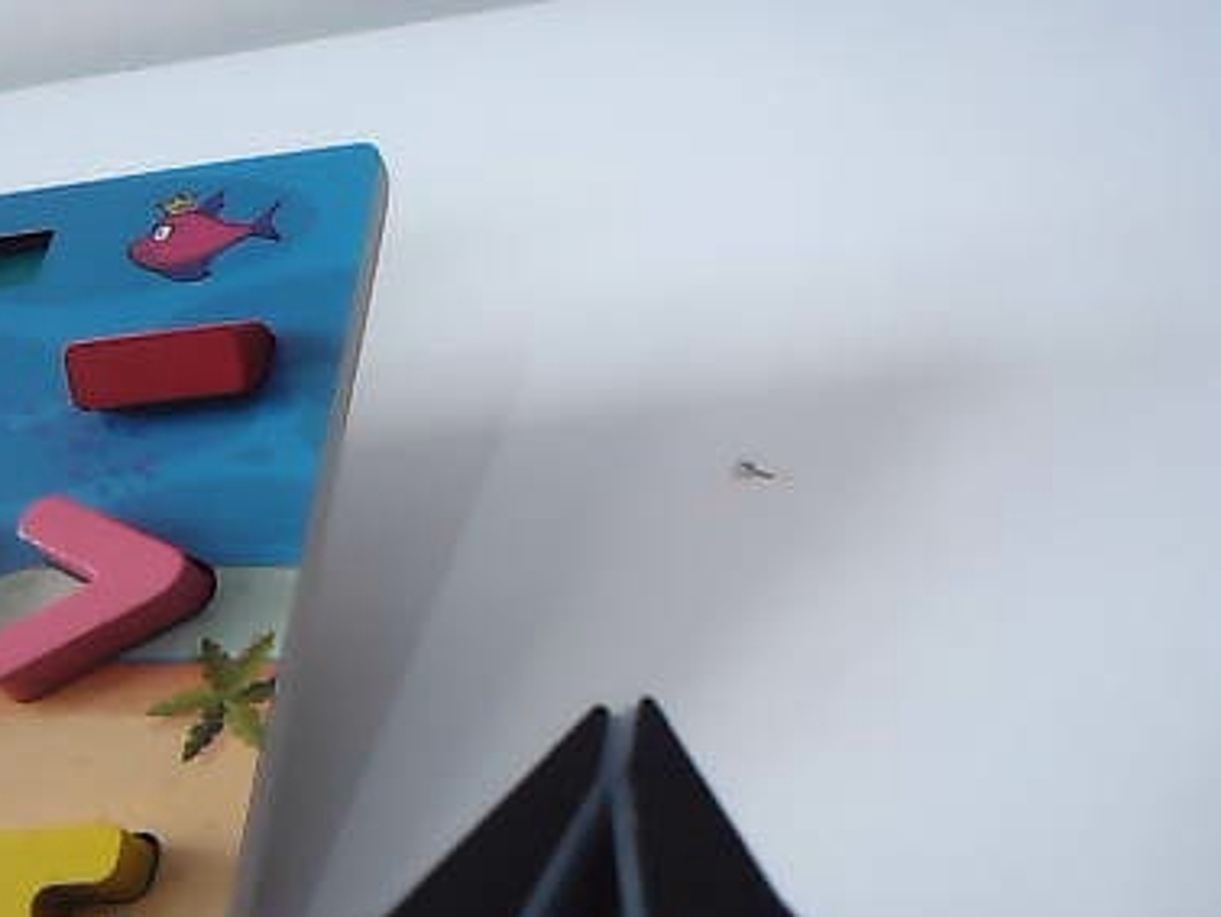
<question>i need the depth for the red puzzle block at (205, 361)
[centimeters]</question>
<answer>24.7 cm.</answer>
